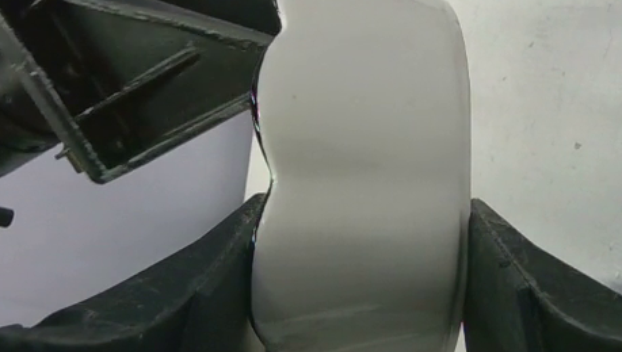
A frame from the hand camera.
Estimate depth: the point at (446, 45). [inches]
around 5.1 inches
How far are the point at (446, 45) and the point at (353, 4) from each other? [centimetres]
around 2.3 centimetres
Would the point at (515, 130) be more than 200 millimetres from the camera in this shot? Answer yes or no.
yes
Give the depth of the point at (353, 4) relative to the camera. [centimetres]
around 12.6 centimetres
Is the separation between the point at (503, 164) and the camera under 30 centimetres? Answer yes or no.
no
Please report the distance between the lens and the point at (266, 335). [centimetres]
around 12.0 centimetres
